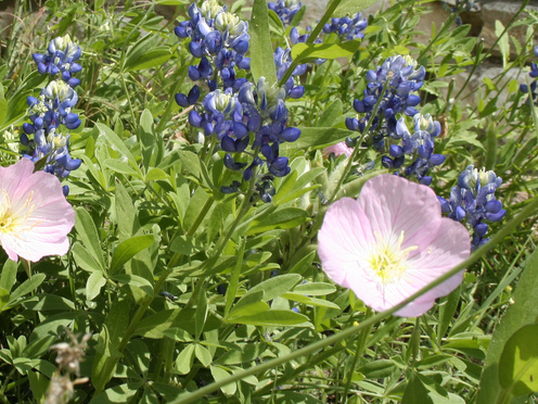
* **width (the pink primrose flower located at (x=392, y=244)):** 6 centimetres
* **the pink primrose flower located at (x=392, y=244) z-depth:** 51 centimetres
